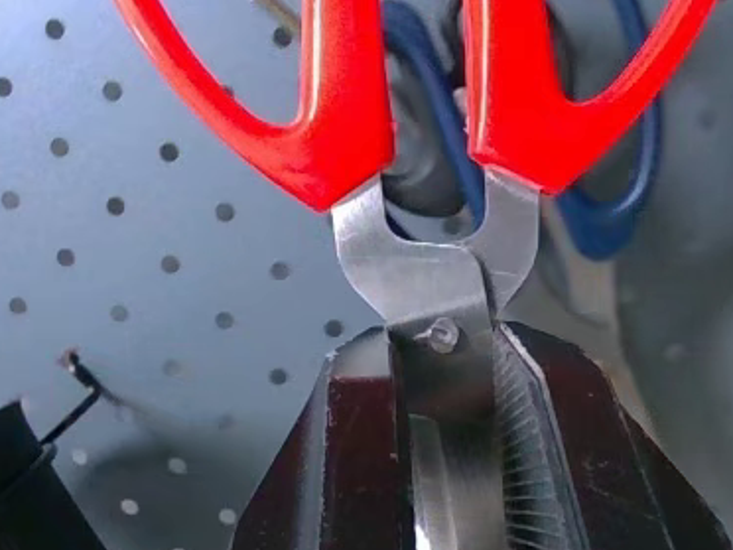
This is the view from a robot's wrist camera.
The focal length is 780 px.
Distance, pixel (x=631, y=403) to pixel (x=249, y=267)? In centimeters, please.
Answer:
12.8cm
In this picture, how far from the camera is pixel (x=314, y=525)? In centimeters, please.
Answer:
6.5cm
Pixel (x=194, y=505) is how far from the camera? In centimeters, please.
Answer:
27.1cm
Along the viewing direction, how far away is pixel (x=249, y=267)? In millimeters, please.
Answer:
249mm
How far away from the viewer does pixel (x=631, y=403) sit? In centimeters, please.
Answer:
24.1cm
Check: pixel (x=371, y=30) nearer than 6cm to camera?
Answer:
nope
